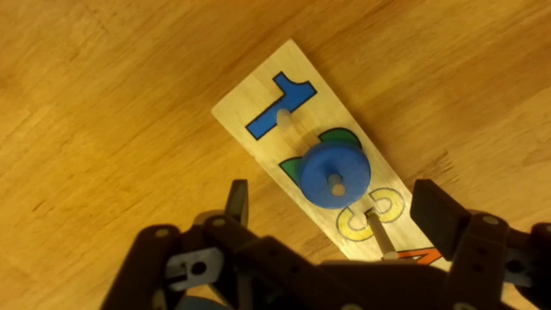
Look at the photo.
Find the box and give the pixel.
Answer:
No box in this image
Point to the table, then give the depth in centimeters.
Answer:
column 108, row 172, 18.2 centimetres
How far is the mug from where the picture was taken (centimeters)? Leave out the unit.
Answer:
Can't see any mug
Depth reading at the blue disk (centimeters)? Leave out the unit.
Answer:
16.5
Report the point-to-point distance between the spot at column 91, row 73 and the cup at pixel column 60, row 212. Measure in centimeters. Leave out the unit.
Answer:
Not found
